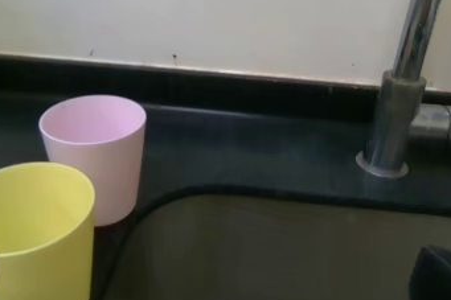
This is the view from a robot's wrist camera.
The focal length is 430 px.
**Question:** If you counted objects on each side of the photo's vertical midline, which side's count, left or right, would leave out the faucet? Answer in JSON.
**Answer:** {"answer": "left"}

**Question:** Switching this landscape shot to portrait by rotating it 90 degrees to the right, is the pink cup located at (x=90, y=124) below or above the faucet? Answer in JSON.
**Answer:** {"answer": "above"}

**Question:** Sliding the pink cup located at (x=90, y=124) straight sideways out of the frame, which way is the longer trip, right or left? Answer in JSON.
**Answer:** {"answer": "right"}

